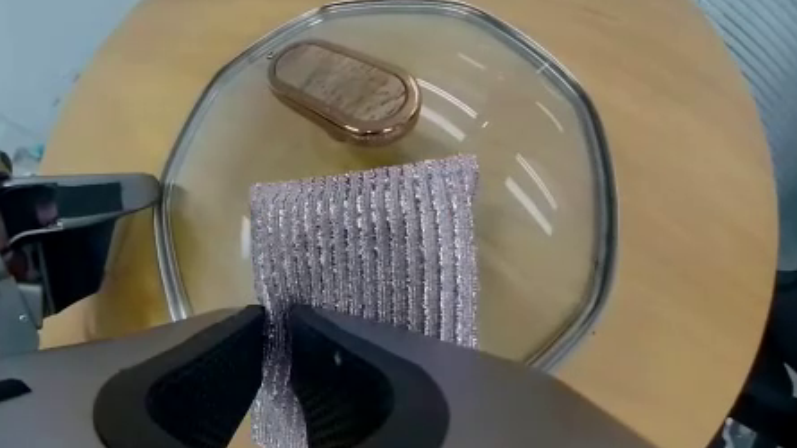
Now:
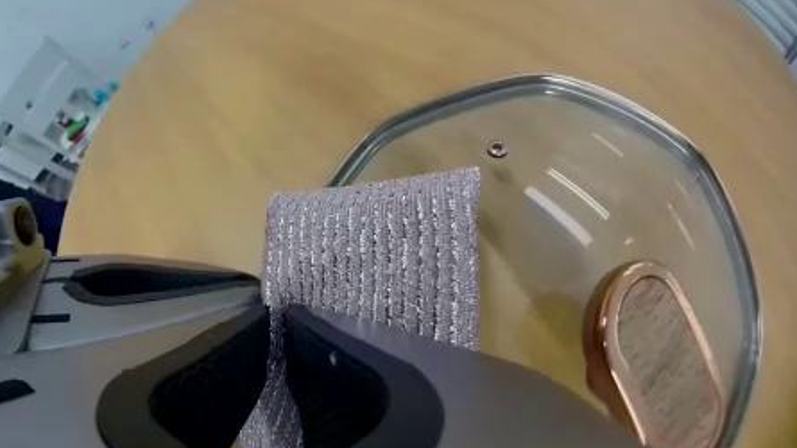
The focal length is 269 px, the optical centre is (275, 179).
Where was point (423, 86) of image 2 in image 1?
[249, 45]
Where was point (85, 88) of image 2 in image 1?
[26, 147]
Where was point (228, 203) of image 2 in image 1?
[138, 156]
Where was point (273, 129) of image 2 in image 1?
[162, 103]
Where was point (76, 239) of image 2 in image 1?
hidden
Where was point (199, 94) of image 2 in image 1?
[115, 101]
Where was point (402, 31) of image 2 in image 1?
[239, 17]
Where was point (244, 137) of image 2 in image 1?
[145, 114]
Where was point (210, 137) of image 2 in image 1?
[124, 124]
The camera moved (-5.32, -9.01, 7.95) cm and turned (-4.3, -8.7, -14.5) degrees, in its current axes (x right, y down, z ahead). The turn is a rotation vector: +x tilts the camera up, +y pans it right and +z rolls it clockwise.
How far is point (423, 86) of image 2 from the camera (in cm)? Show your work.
In image 1: (249, 45)
Lens distortion: too large to triangulate
Depth ≈ 16.8 cm
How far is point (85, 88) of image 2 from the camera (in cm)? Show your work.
In image 1: (26, 147)
Lens distortion: too large to triangulate
Depth ≈ 105.9 cm
